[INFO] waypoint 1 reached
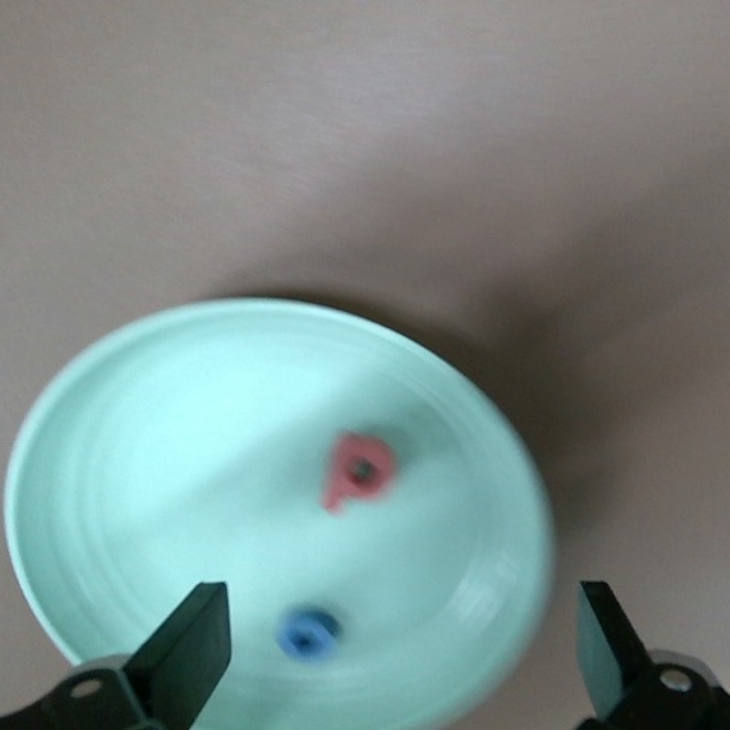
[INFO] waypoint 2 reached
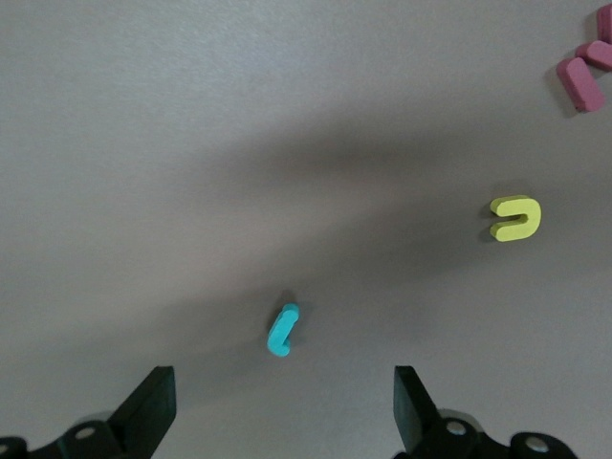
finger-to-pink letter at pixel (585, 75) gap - 200 mm
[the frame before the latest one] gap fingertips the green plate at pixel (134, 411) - 122 mm
